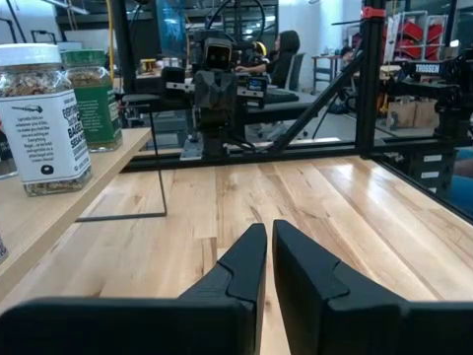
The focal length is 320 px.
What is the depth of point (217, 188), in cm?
67.9
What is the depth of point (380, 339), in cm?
4.2
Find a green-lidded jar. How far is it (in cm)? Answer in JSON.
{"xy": [88, 74], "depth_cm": 35.2}
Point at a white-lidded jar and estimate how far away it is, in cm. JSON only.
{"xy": [35, 99], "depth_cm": 22.2}
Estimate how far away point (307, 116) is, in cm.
81.7
